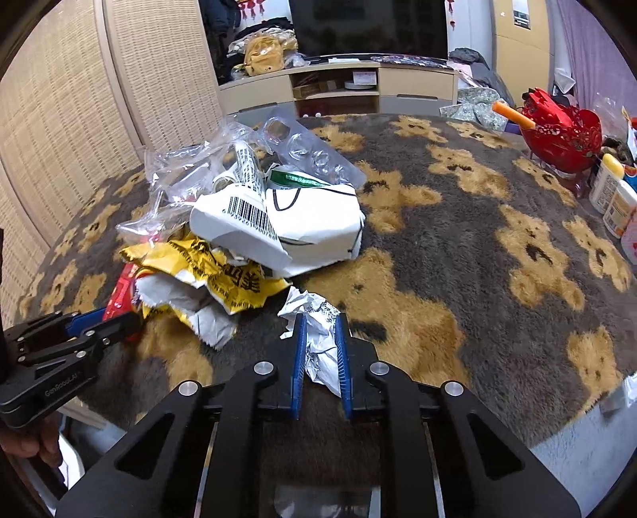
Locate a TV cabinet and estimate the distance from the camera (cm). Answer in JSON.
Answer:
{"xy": [358, 88], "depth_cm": 118.6}

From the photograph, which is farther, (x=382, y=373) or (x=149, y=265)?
(x=149, y=265)

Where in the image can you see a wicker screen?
[80, 120]

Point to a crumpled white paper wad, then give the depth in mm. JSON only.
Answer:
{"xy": [315, 335], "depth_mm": 123}

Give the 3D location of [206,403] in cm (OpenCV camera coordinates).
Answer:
(-3.6, 4.6, 6.4)

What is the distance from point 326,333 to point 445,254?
114 mm

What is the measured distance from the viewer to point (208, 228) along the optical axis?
104 mm

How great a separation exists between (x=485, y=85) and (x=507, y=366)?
5.976 ft

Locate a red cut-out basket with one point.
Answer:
(565,136)

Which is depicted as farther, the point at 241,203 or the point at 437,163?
the point at 437,163

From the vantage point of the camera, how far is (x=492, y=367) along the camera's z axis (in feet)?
0.360

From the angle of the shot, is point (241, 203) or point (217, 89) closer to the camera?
point (241, 203)

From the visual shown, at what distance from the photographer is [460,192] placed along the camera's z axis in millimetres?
221

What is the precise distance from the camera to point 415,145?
30.3cm

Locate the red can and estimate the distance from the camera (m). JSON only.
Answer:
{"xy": [120, 291], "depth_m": 0.146}

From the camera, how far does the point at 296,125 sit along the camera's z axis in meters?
0.185

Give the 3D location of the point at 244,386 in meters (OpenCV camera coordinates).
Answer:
(-0.023, 0.039, 0.067)

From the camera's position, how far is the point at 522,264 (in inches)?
5.96

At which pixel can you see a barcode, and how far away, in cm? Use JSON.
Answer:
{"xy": [250, 214], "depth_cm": 12.1}

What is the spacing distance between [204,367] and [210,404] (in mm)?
87

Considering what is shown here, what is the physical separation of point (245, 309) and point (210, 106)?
103.9cm

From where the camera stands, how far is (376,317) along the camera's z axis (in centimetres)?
14.7

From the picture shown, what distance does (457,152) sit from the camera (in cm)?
28.4
